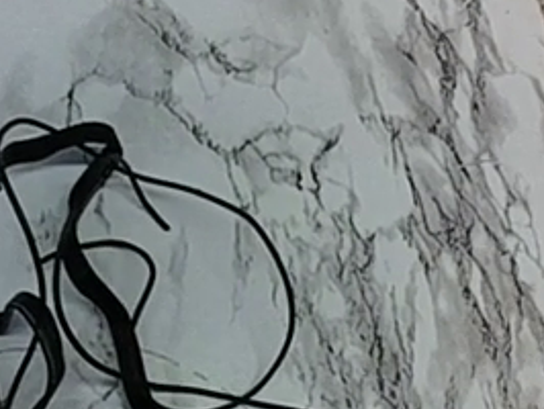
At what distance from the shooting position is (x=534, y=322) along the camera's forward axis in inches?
10.57

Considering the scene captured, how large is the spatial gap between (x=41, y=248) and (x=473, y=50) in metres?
0.210

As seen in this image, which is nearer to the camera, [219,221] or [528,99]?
[219,221]

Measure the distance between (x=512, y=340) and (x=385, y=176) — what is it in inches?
3.17

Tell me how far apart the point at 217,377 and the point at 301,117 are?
103 millimetres

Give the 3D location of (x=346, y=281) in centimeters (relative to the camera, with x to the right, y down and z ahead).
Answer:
(2.6, 2.7, 24.5)

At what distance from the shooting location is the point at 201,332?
22.1cm

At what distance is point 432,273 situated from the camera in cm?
25.9

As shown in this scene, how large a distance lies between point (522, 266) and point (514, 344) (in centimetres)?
3.3

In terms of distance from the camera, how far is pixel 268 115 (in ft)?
0.851

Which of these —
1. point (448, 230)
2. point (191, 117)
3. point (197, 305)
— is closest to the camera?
point (197, 305)

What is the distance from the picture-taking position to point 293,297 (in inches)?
9.28

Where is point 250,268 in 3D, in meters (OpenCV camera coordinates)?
(-0.007, 0.021, 0.234)

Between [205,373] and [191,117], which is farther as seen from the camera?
[191,117]

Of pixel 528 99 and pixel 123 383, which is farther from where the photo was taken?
pixel 528 99

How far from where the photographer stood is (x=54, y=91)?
0.234m

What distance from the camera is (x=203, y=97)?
0.253 meters

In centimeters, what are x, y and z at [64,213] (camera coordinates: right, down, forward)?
(-6.6, 0.3, 21.9)

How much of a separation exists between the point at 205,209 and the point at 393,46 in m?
0.117

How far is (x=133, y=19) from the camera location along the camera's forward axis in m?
0.256

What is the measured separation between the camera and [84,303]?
21.1 centimetres

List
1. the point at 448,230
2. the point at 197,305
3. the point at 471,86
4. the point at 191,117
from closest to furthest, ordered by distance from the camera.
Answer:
the point at 197,305, the point at 191,117, the point at 448,230, the point at 471,86

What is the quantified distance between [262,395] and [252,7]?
15.1 centimetres
